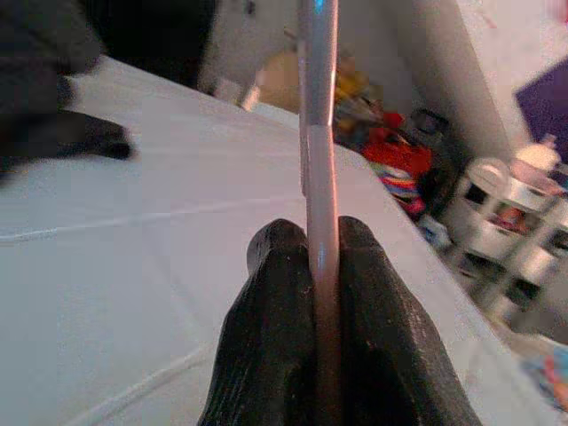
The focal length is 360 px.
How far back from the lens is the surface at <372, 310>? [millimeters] 62 mm
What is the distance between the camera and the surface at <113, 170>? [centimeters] 27.9 cm
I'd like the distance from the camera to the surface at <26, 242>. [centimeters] 18.5 cm
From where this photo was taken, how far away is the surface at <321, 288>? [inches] 2.8 in
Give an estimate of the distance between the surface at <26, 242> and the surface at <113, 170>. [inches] 4.1 in
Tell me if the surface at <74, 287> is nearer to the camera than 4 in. no
